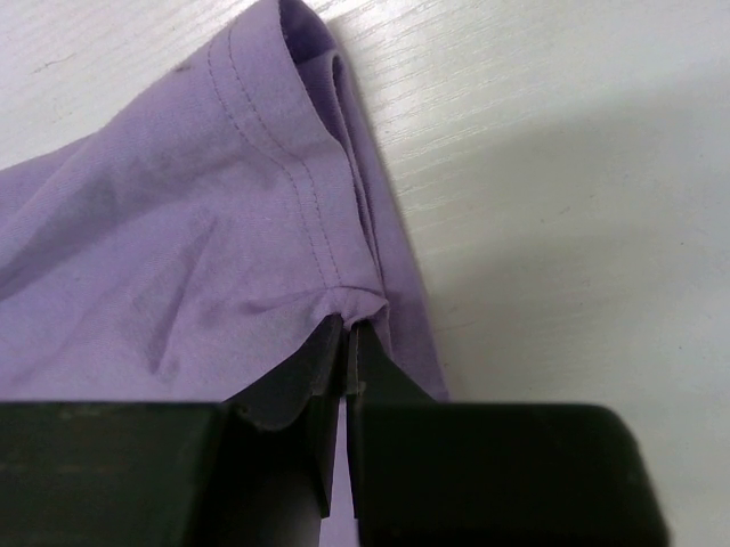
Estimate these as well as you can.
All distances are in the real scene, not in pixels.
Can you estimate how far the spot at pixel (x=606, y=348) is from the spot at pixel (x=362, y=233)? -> 3.5 inches
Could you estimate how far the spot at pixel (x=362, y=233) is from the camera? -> 5.6 inches
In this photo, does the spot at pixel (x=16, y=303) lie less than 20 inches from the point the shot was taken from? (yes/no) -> yes
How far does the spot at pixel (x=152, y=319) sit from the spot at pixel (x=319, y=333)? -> 3.3 inches
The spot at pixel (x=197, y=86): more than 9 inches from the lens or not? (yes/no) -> no
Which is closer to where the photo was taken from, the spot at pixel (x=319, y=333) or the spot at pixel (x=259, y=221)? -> the spot at pixel (x=319, y=333)
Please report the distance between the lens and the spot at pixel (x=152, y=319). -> 6.8 inches
